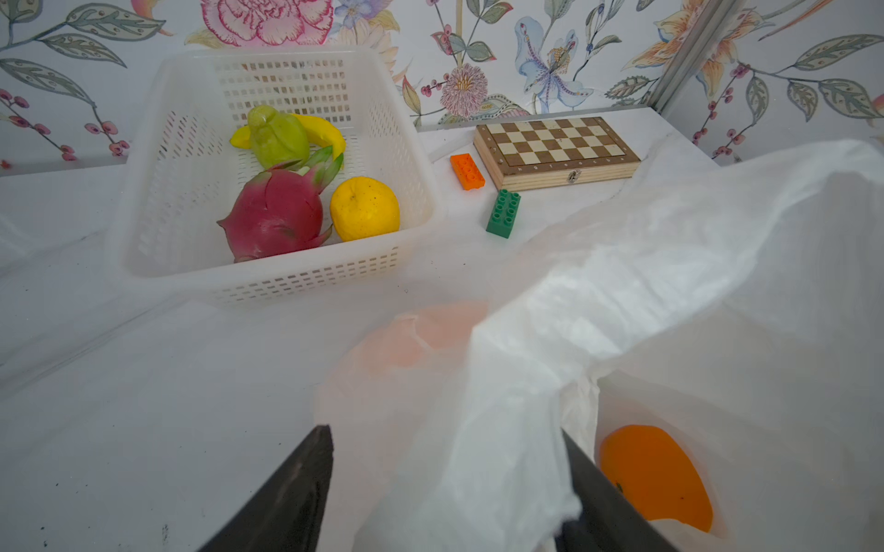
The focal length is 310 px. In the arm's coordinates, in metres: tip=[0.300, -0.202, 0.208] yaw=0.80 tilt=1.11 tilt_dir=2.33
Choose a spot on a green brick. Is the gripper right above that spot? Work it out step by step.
Green brick: pixel (502, 215)
Going straight down, the gripper lands at: (414, 492)
Gap right in the image ~ 0.103 m
Gap up in the image ~ 0.283 m
Image right, in the arm's axes = (cos(yaw), sin(yaw)) = (cos(0.80), sin(0.80)) = (0.697, 0.717)
Image up, in the arm's axes = (-sin(yaw), cos(yaw)) = (-0.717, 0.697)
Move = gap right * image right + gap up * image up = 0.103 * (0.697, 0.717) + 0.283 * (-0.717, 0.697) = (-0.131, 0.271) m
Target = tip + move = (0.300, -0.202) + (-0.131, 0.271) = (0.169, 0.069) m
Length of the move = sqrt((-0.131)**2 + 0.271**2) = 0.301 m
Lined up (within 0.02 m)? 0.301 >= 0.02, so no
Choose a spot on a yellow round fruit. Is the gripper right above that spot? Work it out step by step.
Yellow round fruit: pixel (366, 207)
Going straight down, the gripper lands at: (414, 492)
Gap right in the image ~ -0.060 m
Gap up in the image ~ 0.220 m
Image right, in the arm's axes = (cos(yaw), sin(yaw)) = (cos(0.80), sin(0.80)) = (0.697, 0.717)
Image up, in the arm's axes = (-sin(yaw), cos(yaw)) = (-0.717, 0.697)
Move = gap right * image right + gap up * image up = -0.060 * (0.697, 0.717) + 0.220 * (-0.717, 0.697) = (-0.200, 0.110) m
Target = tip + move = (0.300, -0.202) + (-0.200, 0.110) = (0.100, -0.092) m
Length of the move = sqrt((-0.200)**2 + 0.110**2) = 0.228 m
Lined up (within 0.02 m)? 0.228 >= 0.02, so no
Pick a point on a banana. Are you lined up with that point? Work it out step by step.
Banana: pixel (325, 134)
Going straight down, the gripper lands at: (414, 492)
Gap right in the image ~ -0.145 m
Gap up in the image ~ 0.392 m
Image right, in the arm's axes = (cos(yaw), sin(yaw)) = (cos(0.80), sin(0.80)) = (0.697, 0.717)
Image up, in the arm's axes = (-sin(yaw), cos(yaw)) = (-0.717, 0.697)
Move = gap right * image right + gap up * image up = -0.145 * (0.697, 0.717) + 0.392 * (-0.717, 0.697) = (-0.382, 0.169) m
Target = tip + move = (0.300, -0.202) + (-0.382, 0.169) = (-0.082, -0.033) m
Length of the move = sqrt((-0.382)**2 + 0.169**2) = 0.418 m
Lined up (within 0.02 m)? 0.418 >= 0.02, so no
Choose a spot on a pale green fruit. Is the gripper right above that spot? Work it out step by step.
Pale green fruit: pixel (277, 136)
Going straight down, the gripper lands at: (414, 492)
Gap right in the image ~ -0.187 m
Gap up in the image ~ 0.341 m
Image right, in the arm's axes = (cos(yaw), sin(yaw)) = (cos(0.80), sin(0.80)) = (0.697, 0.717)
Image up, in the arm's axes = (-sin(yaw), cos(yaw)) = (-0.717, 0.697)
Move = gap right * image right + gap up * image up = -0.187 * (0.697, 0.717) + 0.341 * (-0.717, 0.697) = (-0.375, 0.104) m
Target = tip + move = (0.300, -0.202) + (-0.375, 0.104) = (-0.075, -0.098) m
Length of the move = sqrt((-0.375)**2 + 0.104**2) = 0.389 m
Lined up (within 0.02 m)? 0.389 >= 0.02, so no
